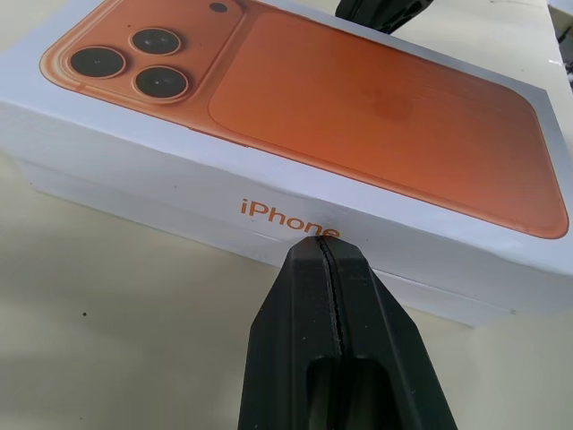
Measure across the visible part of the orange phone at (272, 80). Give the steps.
True size ≈ 15.4 cm
Endpoints: (82, 21), (552, 167)
Apparent size = sqrt((552 - 82)^2 + (167 - 21)^2) = 492 px
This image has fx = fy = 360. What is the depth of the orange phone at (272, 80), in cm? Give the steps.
Distance = focal length * true size / apparent size = 360 * 15.4 / 492 = 11.3 cm
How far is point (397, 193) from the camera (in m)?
0.091
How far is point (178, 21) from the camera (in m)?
0.115
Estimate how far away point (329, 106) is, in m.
0.105
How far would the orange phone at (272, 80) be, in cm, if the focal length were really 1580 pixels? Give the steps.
Distance = focal length * true size / apparent size = 1580 * 15.4 / 492 = 49.5 cm
